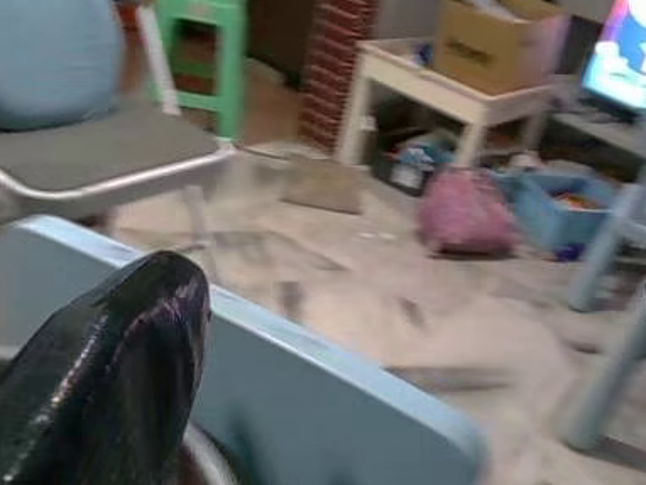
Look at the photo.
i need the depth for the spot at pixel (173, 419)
0.091 meters
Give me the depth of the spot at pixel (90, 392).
0.067 meters
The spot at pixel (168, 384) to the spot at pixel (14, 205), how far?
0.981 meters
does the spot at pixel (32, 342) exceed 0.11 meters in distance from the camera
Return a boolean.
false
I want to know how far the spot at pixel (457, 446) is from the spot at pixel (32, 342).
0.343 meters
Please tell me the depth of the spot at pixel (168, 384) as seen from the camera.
0.087 meters
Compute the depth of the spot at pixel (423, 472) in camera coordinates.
0.394 meters
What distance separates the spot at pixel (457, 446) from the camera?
0.381 meters
